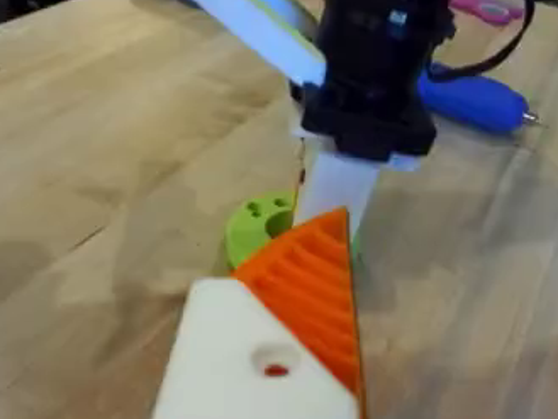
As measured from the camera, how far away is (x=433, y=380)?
343 mm

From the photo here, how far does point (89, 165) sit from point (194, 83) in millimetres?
159

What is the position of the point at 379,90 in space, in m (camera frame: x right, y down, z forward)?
(0.045, -0.053, 0.274)

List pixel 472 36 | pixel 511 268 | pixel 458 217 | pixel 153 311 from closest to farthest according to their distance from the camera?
pixel 153 311 → pixel 511 268 → pixel 458 217 → pixel 472 36

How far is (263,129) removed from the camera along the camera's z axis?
21.68 inches

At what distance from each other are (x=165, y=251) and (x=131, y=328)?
67 mm

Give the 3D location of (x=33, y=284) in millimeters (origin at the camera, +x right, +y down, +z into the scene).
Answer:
(-147, 45, 394)

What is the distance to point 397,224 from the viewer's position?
0.454 metres

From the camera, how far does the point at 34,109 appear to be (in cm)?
55.9

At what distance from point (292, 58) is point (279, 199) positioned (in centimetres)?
17.3

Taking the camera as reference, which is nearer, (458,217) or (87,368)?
(87,368)

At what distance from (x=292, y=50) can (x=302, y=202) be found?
0.264 ft

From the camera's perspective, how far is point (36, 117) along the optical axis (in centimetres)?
54.7

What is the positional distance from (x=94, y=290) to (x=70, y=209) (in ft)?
0.282

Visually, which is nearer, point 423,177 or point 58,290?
point 58,290

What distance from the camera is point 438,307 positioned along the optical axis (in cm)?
38.8

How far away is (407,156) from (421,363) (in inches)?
5.12

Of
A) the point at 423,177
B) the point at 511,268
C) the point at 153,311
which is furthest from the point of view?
the point at 423,177

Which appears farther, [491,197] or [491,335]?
[491,197]

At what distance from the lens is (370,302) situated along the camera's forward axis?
0.390 metres

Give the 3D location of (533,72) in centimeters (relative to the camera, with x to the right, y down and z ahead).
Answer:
(29.4, -15.9, 68.5)

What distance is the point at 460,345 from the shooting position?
364 millimetres

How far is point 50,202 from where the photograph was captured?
458mm
